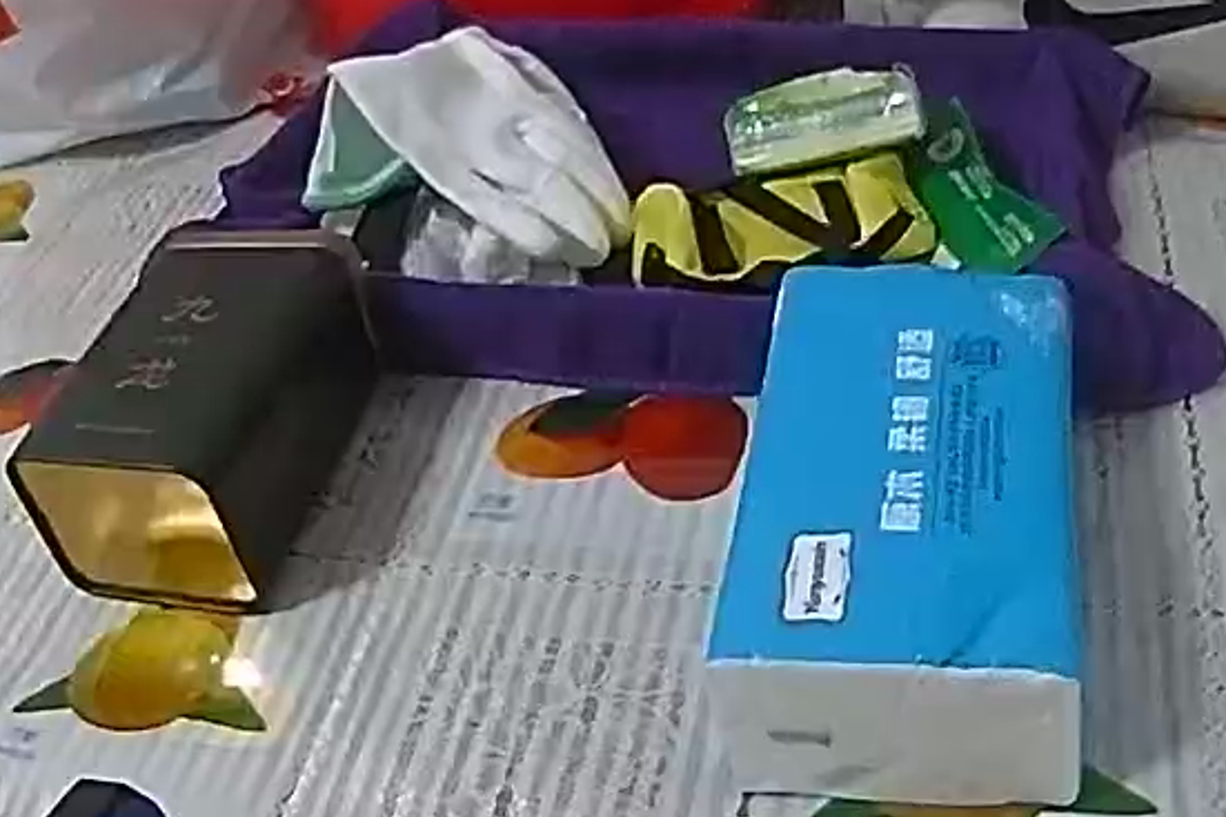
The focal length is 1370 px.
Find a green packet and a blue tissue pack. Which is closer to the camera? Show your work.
Green packet: at (986, 221), depth ≈ 49.1 cm
Blue tissue pack: at (902, 573), depth ≈ 31.9 cm
Depths: 31.9 < 49.1
Closer: blue tissue pack
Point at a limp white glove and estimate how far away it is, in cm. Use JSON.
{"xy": [468, 110], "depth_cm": 51.5}
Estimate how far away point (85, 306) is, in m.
0.54
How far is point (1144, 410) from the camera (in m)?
0.44
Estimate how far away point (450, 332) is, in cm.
47.0
